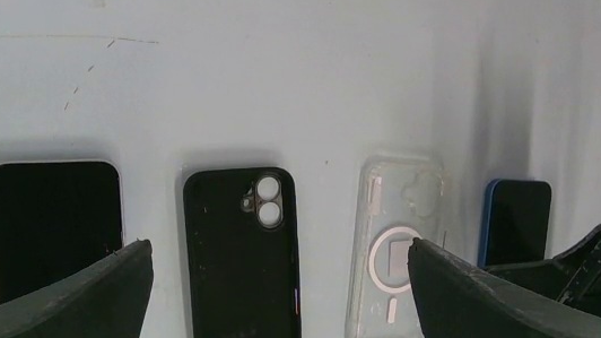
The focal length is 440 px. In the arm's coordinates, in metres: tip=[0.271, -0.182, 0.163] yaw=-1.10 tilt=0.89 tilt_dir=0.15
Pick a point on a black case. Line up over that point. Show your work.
Black case: at (242, 275)
Where the gripper would land: (195, 211)
Error right in the picture ≈ 0.031 m
Error up in the picture ≈ -0.045 m
Picture right, in the arm's axes = (cos(yaw), sin(yaw)) = (cos(-1.10), sin(-1.10)) = (0.454, -0.891)
Picture up, in the arm's axes = (-sin(yaw), cos(yaw)) = (0.891, 0.454)
Move = error right × picture right + error up × picture up = 0.031 × (0.454, -0.891) + (-0.045) × (0.891, 0.454) = (-0.026, -0.048) m
New position = tip + move = (0.271, -0.182) + (-0.026, -0.048) = (0.245, -0.230) m
Length of the move = √((-0.026)² + (-0.048)²) = 0.055 m
Already lined up (within 0.02 m)? 0.055 ≥ 0.02, so no
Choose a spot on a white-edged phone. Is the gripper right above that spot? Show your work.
White-edged phone: at (53, 224)
Where the gripper would land: (195, 211)
Error right in the picture ≈ -0.083 m
Error up in the picture ≈ -0.005 m
Picture right, in the arm's axes = (cos(yaw), sin(yaw)) = (cos(-1.10), sin(-1.10)) = (0.454, -0.891)
Picture up, in the arm's axes = (-sin(yaw), cos(yaw)) = (0.891, 0.454)
Move = error right × picture right + error up × picture up = -0.083 × (0.454, -0.891) + (-0.005) × (0.891, 0.454) = (-0.042, 0.072) m
New position = tip + move = (0.271, -0.182) + (-0.042, 0.072) = (0.229, -0.110) m
Length of the move = √((-0.042)² + 0.072²) = 0.083 m
Lined up (within 0.02 m)? 0.083 ≥ 0.02, so no
